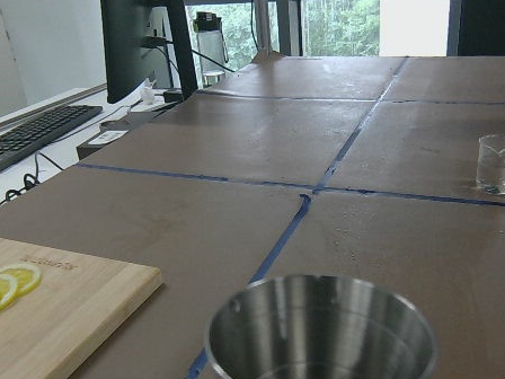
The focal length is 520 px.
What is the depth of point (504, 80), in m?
1.05
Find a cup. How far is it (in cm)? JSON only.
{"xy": [501, 150], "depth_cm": 60.9}
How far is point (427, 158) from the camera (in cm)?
73.5
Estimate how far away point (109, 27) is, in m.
0.95
